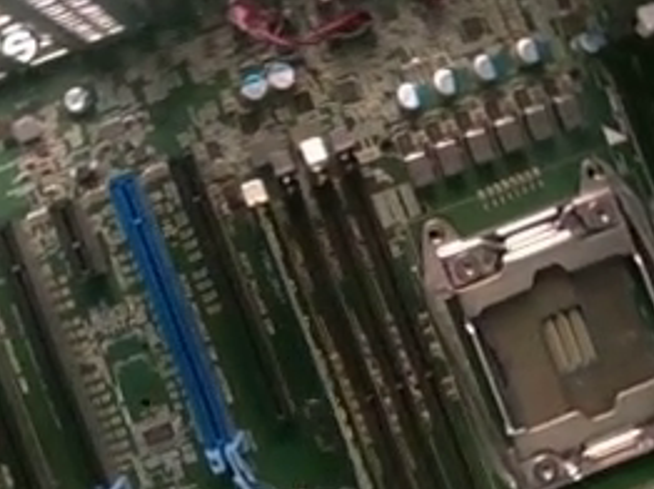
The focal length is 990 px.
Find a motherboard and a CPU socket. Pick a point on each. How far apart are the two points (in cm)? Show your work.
Motherboard: at (435, 245), depth ≈ 32.4 cm
CPU socket: at (585, 350), depth ≈ 32.2 cm
Difference in the image plane ≈ 6.0 cm
Depth difference = 32.4 - 32.2 = 0.2 cm
Total distance = √(difference in the image plane² + depth difference²) = √(6.0² + 0.2²) = 6.0 cm
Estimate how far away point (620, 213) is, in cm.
32.1
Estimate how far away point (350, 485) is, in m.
0.322
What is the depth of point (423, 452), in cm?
31.9
